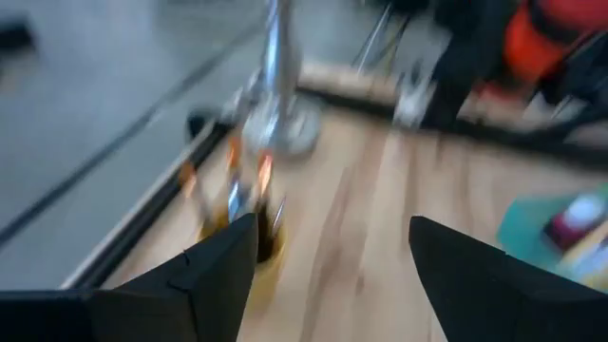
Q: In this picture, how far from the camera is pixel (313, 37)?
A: I'd estimate 3.03 meters.
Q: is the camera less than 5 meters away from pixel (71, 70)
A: Yes.
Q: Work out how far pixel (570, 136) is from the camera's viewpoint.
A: Roughly 0.58 meters from the viewpoint.
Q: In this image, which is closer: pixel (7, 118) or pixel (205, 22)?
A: The nearer one is pixel (7, 118).
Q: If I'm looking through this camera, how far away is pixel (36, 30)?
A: 2.75 meters or so.
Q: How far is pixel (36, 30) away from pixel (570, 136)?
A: It's about 3.85 meters.
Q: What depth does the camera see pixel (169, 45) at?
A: Pixel (169, 45) sits about 2.75 meters away.
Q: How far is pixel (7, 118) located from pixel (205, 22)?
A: Just about 1.95 meters.
